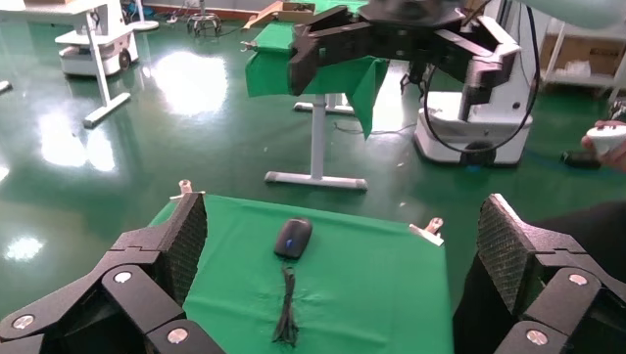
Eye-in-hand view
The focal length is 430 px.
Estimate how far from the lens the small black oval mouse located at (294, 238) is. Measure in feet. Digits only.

2.8

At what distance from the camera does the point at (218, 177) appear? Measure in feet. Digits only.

7.3

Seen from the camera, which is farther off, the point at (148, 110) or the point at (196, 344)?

point at (148, 110)

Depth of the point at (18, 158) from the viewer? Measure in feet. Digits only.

7.4

